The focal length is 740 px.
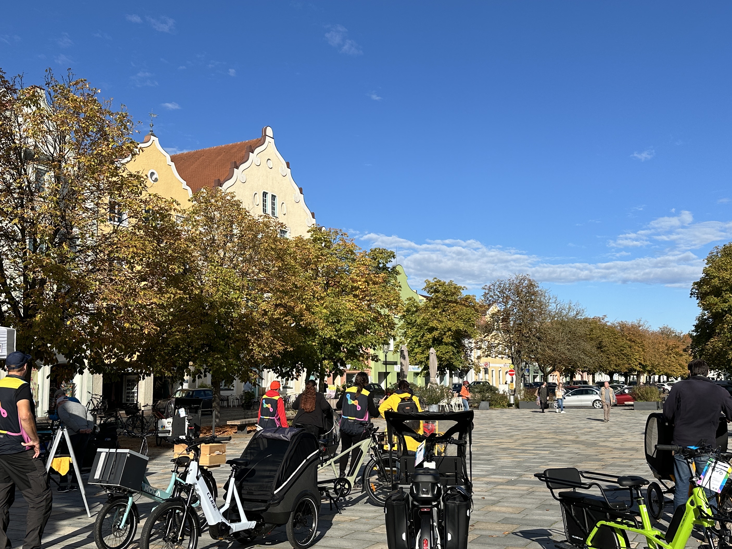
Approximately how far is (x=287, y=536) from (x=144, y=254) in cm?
1103

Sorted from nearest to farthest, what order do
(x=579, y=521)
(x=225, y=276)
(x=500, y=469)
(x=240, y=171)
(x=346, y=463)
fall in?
(x=579, y=521) → (x=346, y=463) → (x=500, y=469) → (x=225, y=276) → (x=240, y=171)

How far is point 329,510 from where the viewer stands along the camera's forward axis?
9.80 metres

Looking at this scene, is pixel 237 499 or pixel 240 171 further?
pixel 240 171

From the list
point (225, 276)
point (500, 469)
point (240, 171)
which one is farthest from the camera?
point (240, 171)

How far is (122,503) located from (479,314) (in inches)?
2079

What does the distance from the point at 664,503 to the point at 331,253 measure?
1051 inches

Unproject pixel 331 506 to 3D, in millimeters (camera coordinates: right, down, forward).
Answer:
(-471, 3177, 9997)

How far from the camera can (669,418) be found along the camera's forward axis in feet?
24.7

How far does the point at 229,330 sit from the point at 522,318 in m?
39.7

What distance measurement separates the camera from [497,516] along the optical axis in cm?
949

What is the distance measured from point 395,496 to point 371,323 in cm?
2641

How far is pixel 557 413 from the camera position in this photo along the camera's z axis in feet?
127

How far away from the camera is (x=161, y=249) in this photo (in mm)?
18223

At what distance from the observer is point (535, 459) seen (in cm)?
1633

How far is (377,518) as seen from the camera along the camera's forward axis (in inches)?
372

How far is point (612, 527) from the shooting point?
5789 millimetres

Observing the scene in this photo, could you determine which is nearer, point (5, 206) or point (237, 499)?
point (237, 499)

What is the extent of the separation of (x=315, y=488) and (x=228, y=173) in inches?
1719

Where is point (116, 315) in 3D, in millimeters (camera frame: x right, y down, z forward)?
(-5659, 937, 16564)

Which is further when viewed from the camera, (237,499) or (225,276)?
(225,276)

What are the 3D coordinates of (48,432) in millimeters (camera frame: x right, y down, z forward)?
(-5273, 2623, 12011)

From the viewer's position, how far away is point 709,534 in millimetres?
5521
